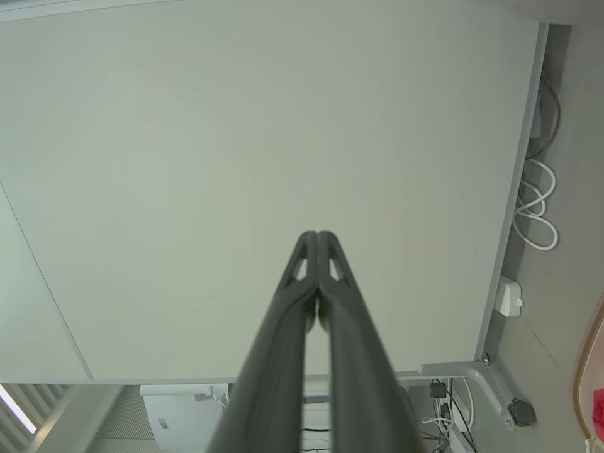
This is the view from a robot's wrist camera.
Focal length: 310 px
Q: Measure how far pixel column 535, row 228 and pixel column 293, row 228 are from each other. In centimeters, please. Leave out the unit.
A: 57.4
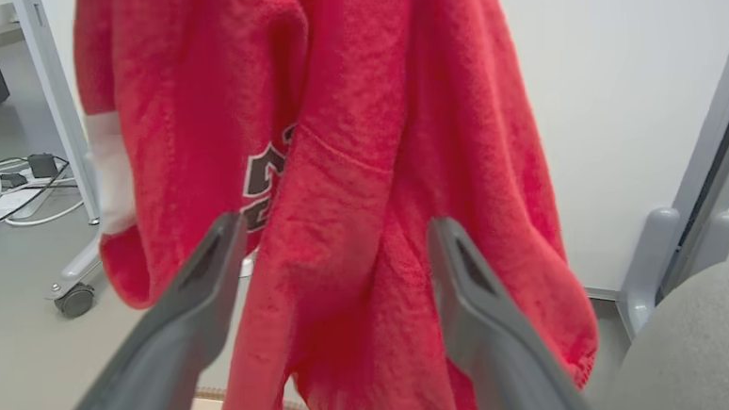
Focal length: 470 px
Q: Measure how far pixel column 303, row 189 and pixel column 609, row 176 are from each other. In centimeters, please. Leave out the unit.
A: 63.7
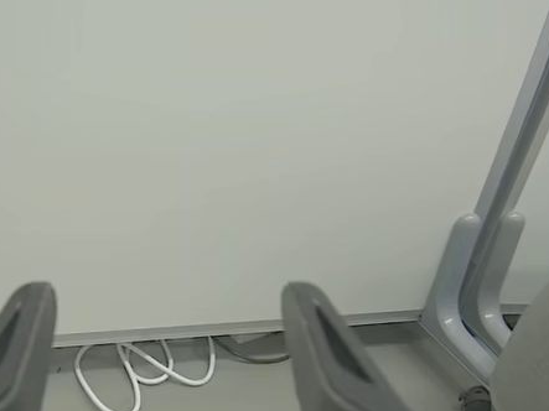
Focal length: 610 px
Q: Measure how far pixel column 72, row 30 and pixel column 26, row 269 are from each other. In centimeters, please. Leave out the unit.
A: 27.5
